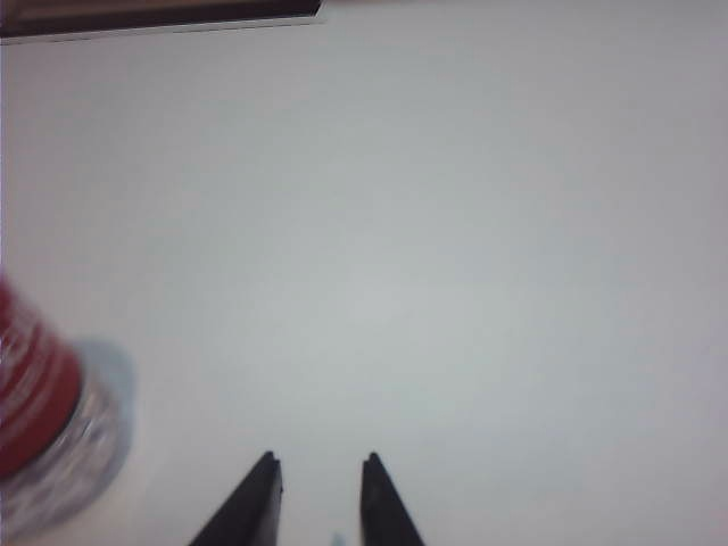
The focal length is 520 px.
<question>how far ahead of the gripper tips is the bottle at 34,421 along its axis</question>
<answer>1.7in</answer>
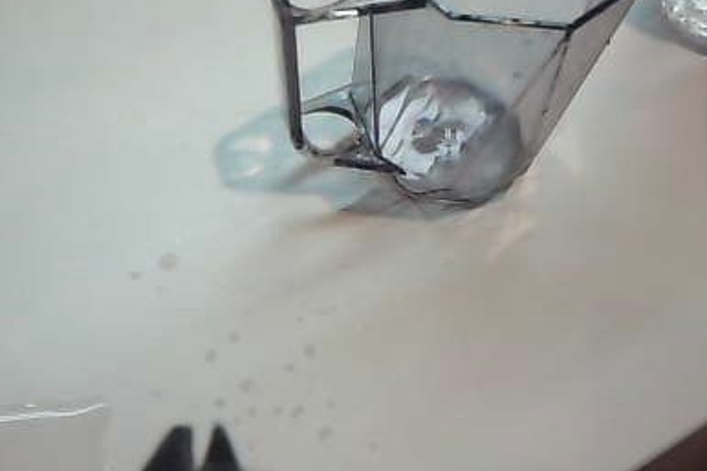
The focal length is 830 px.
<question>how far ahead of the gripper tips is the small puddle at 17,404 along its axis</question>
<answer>4.7in</answer>
